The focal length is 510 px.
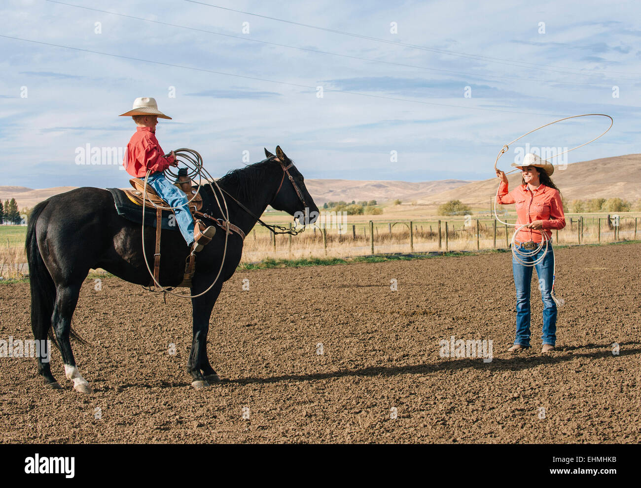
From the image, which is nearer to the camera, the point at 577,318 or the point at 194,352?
the point at 194,352

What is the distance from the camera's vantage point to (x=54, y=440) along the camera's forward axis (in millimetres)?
3793

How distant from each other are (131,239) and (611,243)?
82.4 ft

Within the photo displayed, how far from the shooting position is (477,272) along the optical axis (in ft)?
45.0

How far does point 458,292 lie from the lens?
1064 centimetres

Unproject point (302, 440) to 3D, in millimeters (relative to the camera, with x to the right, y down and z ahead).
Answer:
(-133, 1453, 3752)

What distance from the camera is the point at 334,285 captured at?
1179 cm

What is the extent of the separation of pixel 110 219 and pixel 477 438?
3.70m

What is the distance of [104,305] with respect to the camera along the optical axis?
938 cm

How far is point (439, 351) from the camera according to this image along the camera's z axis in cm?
621

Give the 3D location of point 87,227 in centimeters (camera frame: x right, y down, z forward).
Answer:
(-215, -15, 466)

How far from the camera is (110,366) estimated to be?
18.8 feet

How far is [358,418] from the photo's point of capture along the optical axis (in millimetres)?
4172

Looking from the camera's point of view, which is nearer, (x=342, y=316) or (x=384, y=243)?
(x=342, y=316)

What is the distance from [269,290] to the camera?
11047 mm

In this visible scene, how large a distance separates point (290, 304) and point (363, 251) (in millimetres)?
10959

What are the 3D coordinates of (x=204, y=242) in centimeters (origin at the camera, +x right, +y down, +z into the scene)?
(-111, -1, 484)

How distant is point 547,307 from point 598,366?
0.84 m

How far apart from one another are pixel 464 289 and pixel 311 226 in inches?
771

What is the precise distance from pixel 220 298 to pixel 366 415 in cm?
633

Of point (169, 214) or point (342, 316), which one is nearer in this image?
point (169, 214)
